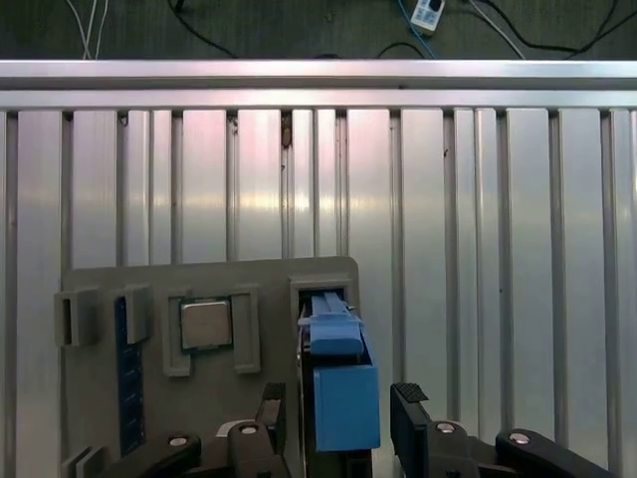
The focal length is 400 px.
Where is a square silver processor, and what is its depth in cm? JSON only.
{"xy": [206, 323], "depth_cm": 26.6}
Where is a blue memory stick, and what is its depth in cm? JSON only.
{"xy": [120, 378], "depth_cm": 24.9}
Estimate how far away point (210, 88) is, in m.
0.294
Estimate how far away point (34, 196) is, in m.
0.284
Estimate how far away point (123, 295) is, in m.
0.254
